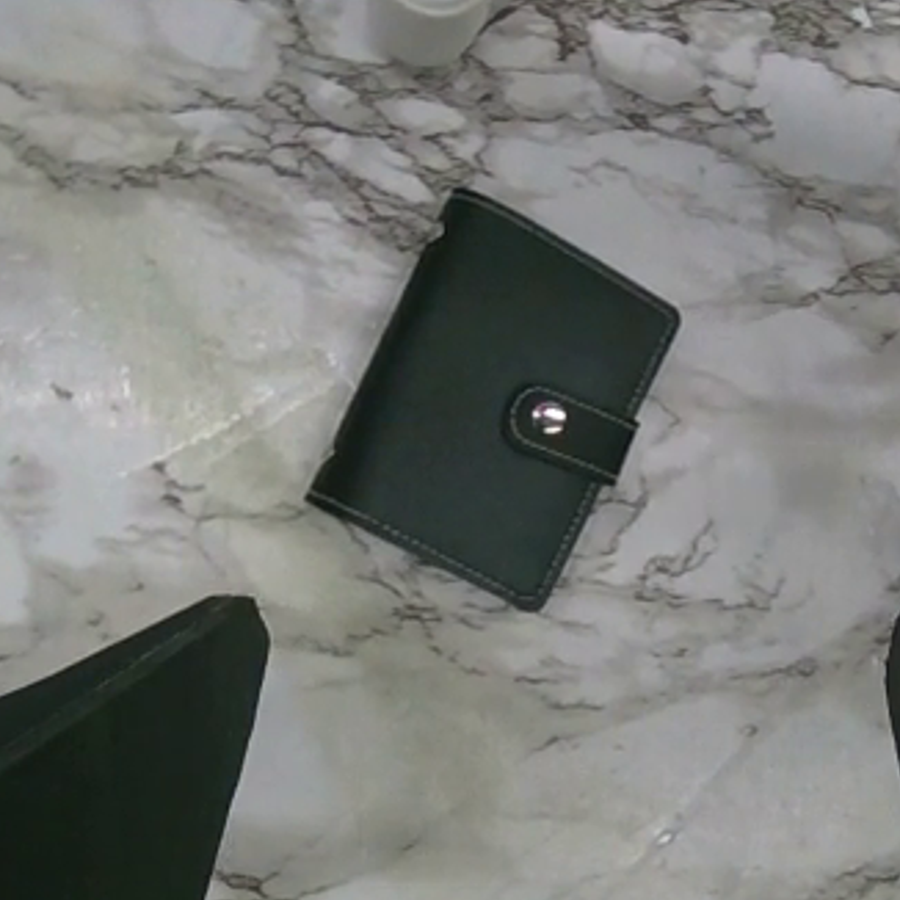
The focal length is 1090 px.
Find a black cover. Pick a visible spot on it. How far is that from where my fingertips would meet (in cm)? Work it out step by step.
Where the fingertips would meet: pixel (562, 638), depth ≈ 14.9 cm
Black cover: pixel (512, 321), depth ≈ 32.0 cm
Forward = object depth − fingertip depth = 32.0 − 14.9 = 17.1 cm
Right of the fingertips ≈ -2.2 cm
Down from the fingertips ≈ -7.2 cm
Distance = √(forward² + right² + down²) = √(17.1² + (-2.2)² + (-7.2)²) = 18.7 cm
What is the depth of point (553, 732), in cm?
34.1
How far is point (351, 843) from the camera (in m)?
0.32
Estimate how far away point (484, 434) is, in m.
0.32
